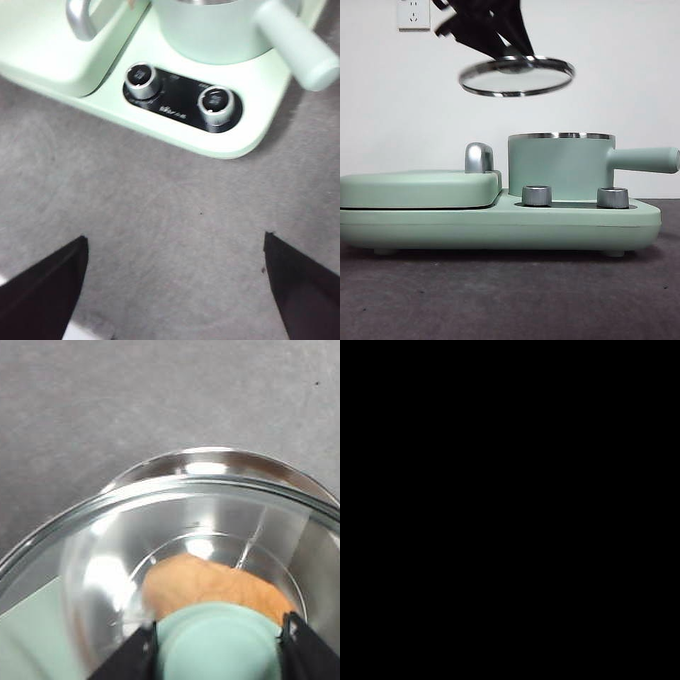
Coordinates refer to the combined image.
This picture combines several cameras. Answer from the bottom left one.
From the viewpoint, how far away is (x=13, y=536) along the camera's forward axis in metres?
0.407

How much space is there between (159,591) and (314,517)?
6.3 cm

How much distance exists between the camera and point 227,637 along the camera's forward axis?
10.2 cm

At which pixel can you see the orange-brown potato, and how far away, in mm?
[207, 580], 189 mm

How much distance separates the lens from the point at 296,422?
0.485 m

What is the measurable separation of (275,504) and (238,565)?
30 millimetres

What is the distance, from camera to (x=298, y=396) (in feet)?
1.652

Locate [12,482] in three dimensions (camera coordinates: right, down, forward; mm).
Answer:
(-130, -23, 434)

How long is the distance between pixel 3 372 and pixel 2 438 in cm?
8.3

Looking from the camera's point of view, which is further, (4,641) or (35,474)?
(35,474)

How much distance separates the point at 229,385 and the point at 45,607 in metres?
0.384

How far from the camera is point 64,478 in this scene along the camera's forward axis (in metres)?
0.439

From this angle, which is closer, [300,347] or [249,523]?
[249,523]

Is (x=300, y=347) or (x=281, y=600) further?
(x=300, y=347)

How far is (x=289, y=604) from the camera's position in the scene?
197 mm

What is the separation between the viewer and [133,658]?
10.0 cm

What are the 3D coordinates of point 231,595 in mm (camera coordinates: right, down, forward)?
(24, 33, 190)

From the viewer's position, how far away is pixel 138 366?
0.516m
